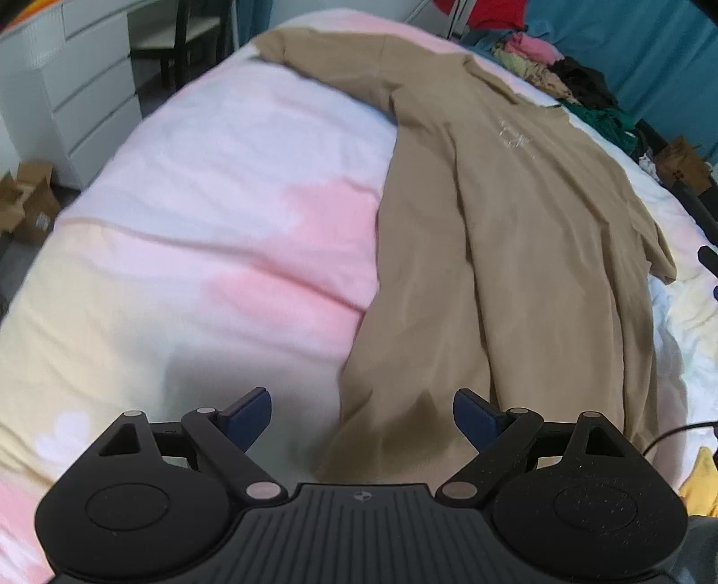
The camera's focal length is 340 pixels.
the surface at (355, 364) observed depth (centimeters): 18.3
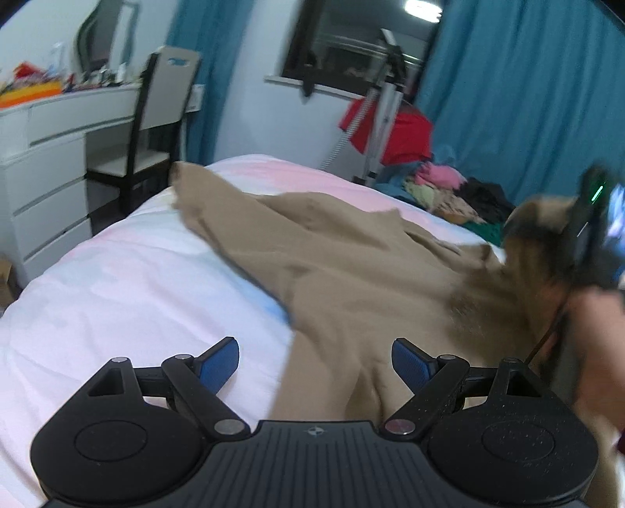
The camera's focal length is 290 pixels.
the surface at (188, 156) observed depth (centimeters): 152.0
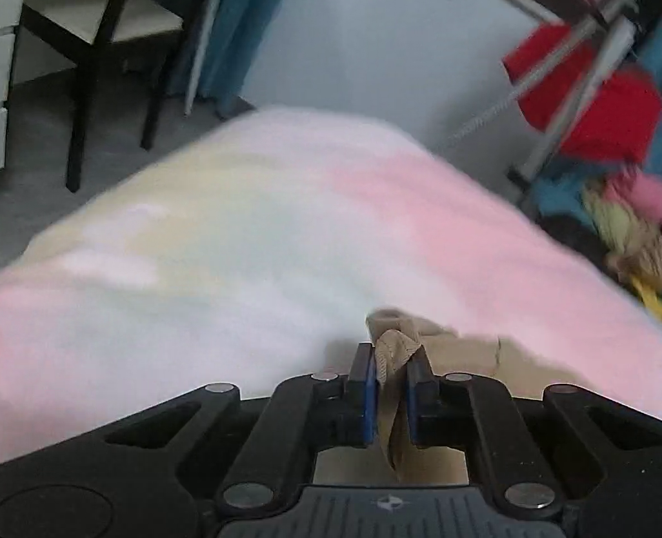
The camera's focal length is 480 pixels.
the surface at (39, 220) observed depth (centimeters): 94.1
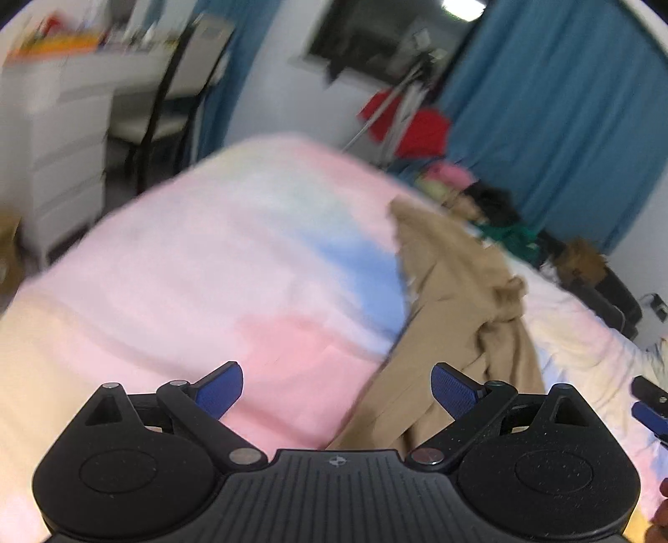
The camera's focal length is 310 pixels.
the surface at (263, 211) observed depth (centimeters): 39.7
